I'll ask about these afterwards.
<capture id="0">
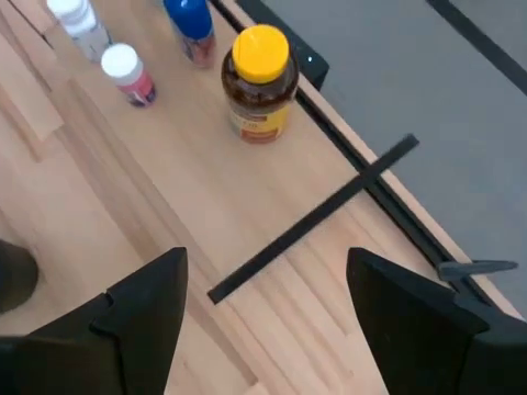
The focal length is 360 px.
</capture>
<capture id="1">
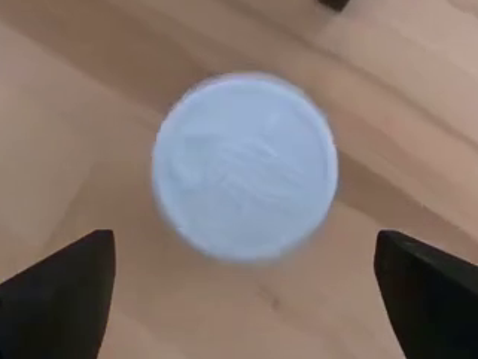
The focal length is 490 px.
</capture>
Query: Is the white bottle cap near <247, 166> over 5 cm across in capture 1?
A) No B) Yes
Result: A) No
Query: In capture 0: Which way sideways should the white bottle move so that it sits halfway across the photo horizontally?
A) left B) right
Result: B) right
